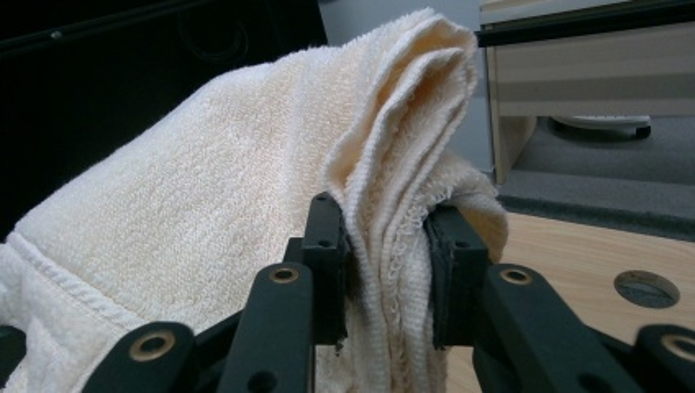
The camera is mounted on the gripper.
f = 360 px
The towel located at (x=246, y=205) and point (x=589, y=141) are 190.4 centimetres apart.
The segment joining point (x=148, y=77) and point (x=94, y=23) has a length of 19.6 centimetres.
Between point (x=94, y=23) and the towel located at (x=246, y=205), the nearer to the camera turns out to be the towel located at (x=246, y=205).
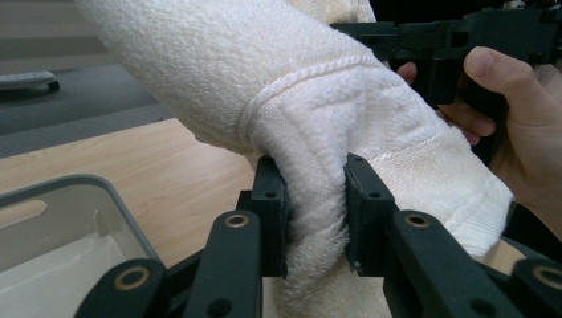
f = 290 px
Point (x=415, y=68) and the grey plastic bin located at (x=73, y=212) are 36.3 centimetres apart.
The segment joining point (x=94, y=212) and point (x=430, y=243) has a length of 35.8 centimetres.
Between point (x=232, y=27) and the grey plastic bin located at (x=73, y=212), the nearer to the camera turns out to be point (x=232, y=27).
